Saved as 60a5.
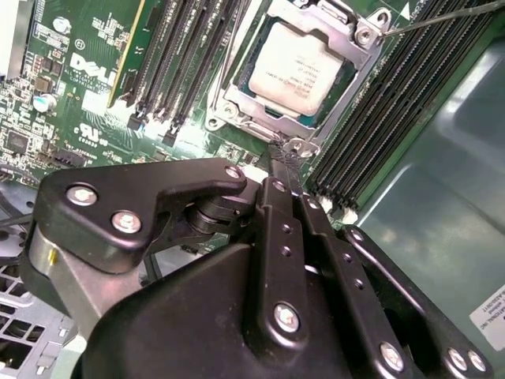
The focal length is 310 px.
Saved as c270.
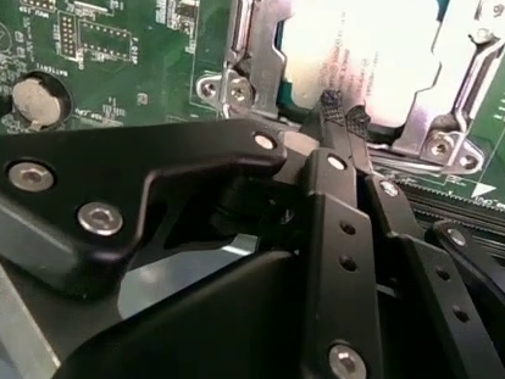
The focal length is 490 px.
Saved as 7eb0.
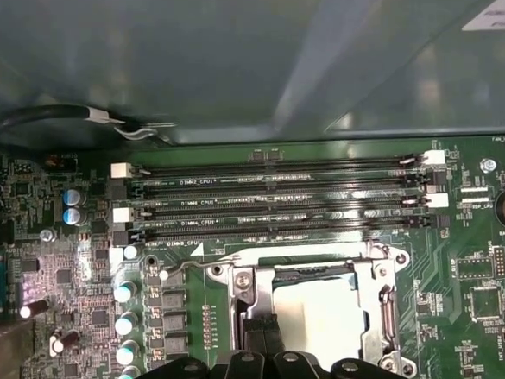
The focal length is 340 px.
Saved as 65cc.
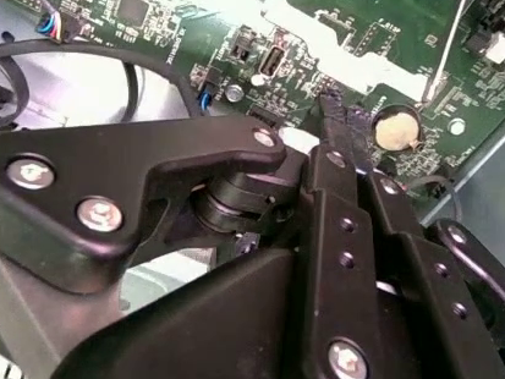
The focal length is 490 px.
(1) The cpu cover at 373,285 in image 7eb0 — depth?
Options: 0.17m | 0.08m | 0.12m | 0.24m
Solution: 0.17m
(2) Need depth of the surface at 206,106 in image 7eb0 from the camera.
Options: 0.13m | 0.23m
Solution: 0.13m
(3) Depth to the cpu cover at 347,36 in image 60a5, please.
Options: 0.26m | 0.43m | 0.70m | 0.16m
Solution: 0.16m
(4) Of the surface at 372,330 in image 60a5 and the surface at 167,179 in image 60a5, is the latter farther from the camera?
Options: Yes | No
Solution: Yes
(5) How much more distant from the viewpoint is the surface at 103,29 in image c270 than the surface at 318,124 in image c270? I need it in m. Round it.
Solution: 0.03m
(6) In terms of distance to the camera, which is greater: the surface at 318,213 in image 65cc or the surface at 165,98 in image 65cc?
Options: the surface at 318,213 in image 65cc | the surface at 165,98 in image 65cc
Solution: the surface at 165,98 in image 65cc
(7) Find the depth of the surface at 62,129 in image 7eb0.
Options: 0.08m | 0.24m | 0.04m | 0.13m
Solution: 0.13m
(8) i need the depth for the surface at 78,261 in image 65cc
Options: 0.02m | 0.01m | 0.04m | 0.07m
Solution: 0.07m
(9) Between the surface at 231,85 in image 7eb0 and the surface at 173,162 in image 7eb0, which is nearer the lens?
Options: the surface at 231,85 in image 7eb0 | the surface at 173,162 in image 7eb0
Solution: the surface at 231,85 in image 7eb0
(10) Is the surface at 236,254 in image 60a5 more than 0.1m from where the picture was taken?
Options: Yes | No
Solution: No
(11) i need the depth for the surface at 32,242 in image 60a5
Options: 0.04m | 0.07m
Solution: 0.07m
